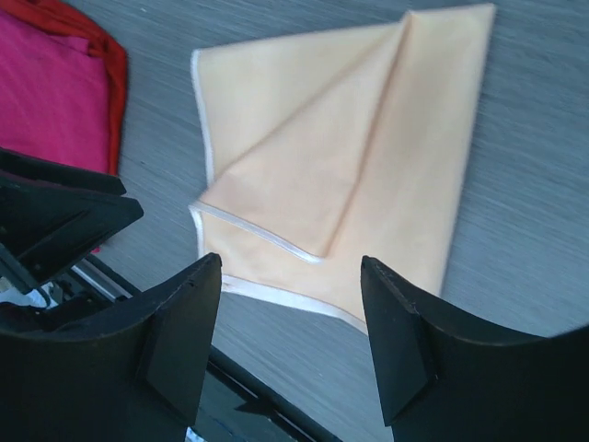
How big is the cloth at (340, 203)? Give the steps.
Actual size ≈ 23.9 cm
Edge pixels: (339, 316), (343, 29)
Size in pixels = √((343 − 339)² + (316 − 29)²) = 287 px
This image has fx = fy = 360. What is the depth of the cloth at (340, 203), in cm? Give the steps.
Depth = focal length × actual size / size in pixels = 360 × 23.9 / 287 = 30.0 cm
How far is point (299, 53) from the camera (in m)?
0.290
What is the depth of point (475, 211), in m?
0.259
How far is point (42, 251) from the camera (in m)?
0.222
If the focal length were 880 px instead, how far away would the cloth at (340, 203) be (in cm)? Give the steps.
Depth = focal length × actual size / size in pixels = 880 × 23.9 / 287 = 73.3 cm
